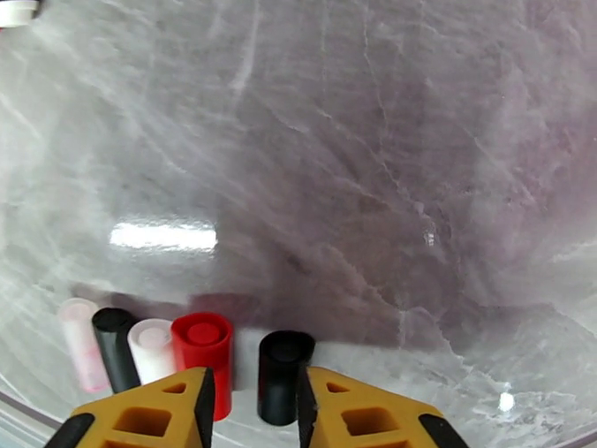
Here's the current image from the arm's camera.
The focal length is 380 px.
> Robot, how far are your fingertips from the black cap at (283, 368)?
7 mm
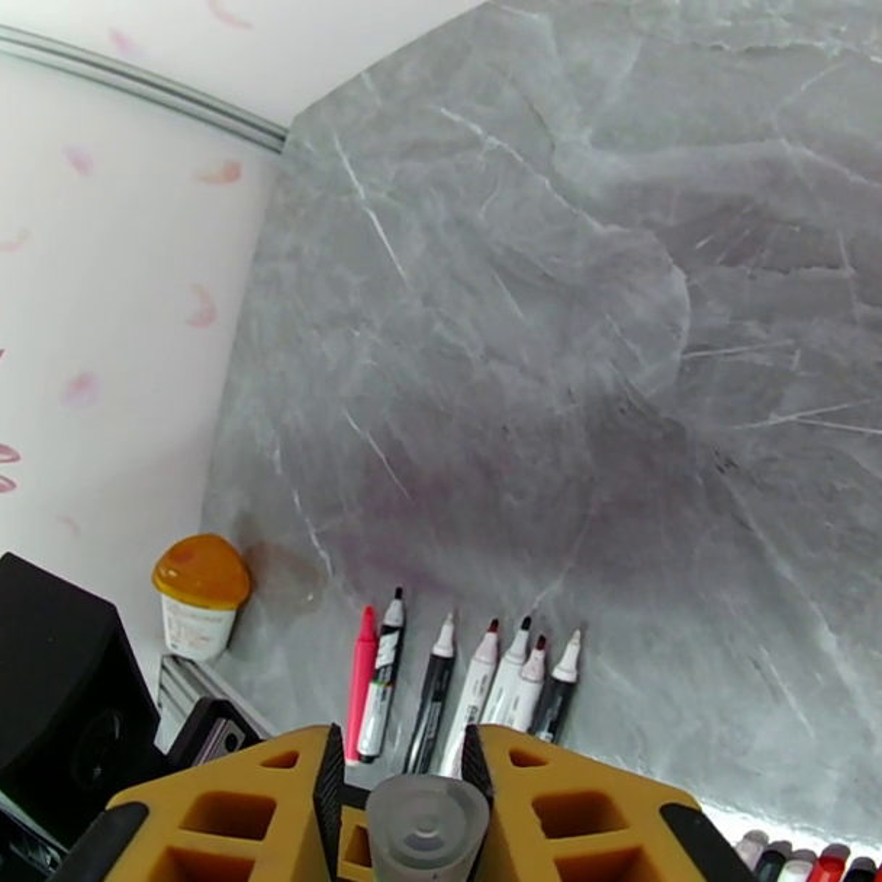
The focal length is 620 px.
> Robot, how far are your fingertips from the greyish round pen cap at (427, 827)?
22 mm
